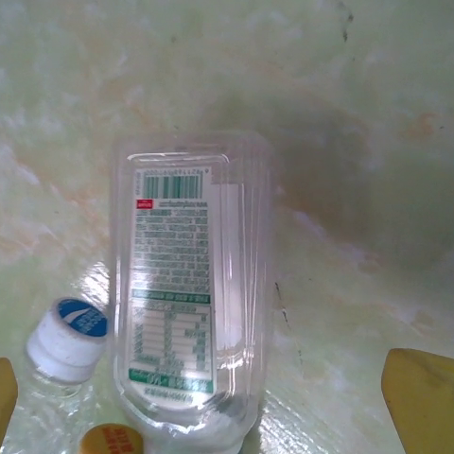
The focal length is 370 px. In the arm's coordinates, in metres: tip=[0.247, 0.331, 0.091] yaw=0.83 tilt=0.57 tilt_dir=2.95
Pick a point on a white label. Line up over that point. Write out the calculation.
White label: at (188, 293)
Spot straight below the gripper: (218, 350)
Offset right in the picture: about -0.008 m
Offset up in the picture: about 0.017 m
Picture right, in the arm's axes = (cos(yaw), sin(yaw)) = (cos(0.83), sin(0.83)) = (0.675, 0.738)
Picture up, in the arm's axes = (-sin(yaw), cos(yaw)) = (-0.738, 0.675)
Move = offset right * picture right + offset up * picture up = -0.008 * (0.675, 0.738) + 0.017 * (-0.738, 0.675) = (-0.018, 0.006) m
Goal = tip + move = (0.247, 0.331) + (-0.018, 0.006) = (0.229, 0.337) m
Length of the move = sqrt((-0.018)^2 + 0.006^2) = 0.019 m
Lined up before moving (within 0.02 m)? 0.019 < 0.02, so yes
